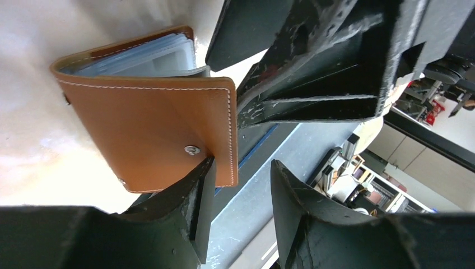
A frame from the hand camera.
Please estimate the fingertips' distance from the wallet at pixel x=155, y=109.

Roughly 6.2 cm.

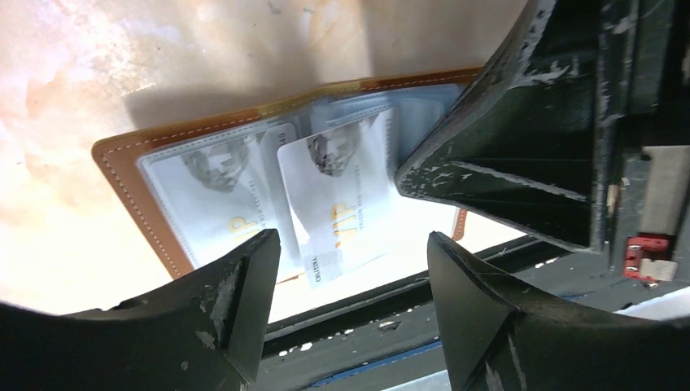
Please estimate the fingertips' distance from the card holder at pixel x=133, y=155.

Roughly 9.7 cm.

